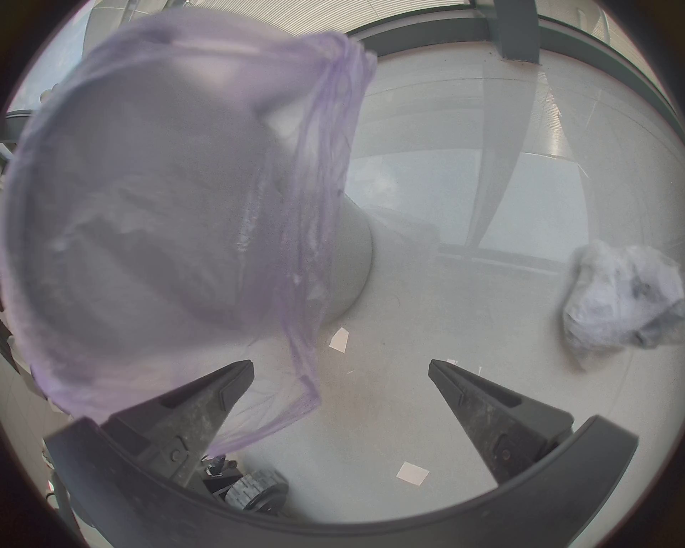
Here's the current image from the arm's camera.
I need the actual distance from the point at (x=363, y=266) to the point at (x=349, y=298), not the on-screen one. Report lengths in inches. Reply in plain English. Straight-line distance, the point at (x=363, y=266) to the point at (x=349, y=298): 1.5 in.
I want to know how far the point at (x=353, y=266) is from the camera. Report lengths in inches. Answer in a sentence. The image puts the point at (x=353, y=266) at a depth of 7.6 in.
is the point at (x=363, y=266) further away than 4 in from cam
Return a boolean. true
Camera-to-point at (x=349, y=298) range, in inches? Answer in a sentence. The camera is separated from the point at (x=349, y=298) by 8.2 in.
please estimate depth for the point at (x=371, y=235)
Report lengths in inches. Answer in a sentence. The distance from the camera to the point at (x=371, y=235) is 8.6 in.
